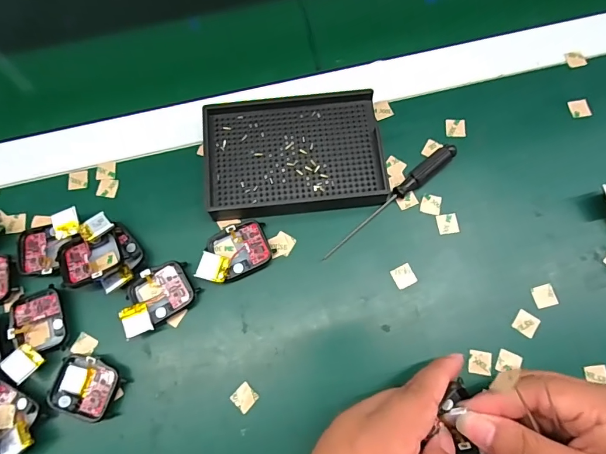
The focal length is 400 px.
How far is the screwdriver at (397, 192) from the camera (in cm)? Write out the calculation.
Edges: (322, 259), (456, 147)
Real span across the line of sight: about 13.4 cm
Span in pixels = sqrt((456 - 322)^2 + (259 - 147)^2) = 175 px
Distance from the camera = focal length * real span / span in pixels = 400 * 13.4 / 175 = 30.6 cm
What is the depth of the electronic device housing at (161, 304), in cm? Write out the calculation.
Edges: (118, 316), (190, 281)
Real span across the line of sight: about 5.8 cm
Span in pixels = sqrt((190 - 118)^2 + (316 - 281)^2) = 80 px
Distance from the camera = focal length * real span / span in pixels = 400 * 5.8 / 80 = 29.0 cm
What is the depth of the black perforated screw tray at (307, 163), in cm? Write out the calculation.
Edges: (204, 164), (381, 146)
Real span across the line of sight: about 14.1 cm
Span in pixels = sqrt((381 - 204)^2 + (164 - 146)^2) = 178 px
Distance from the camera = focal length * real span / span in pixels = 400 * 14.1 / 178 = 31.7 cm
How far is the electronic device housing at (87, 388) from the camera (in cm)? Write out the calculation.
Edges: (98, 357), (72, 416)
Real span across the line of sight: about 4.4 cm
Span in pixels = sqrt((98 - 72)^2 + (416 - 357)^2) = 64 px
Distance from the camera = focal length * real span / span in pixels = 400 * 4.4 / 64 = 27.5 cm
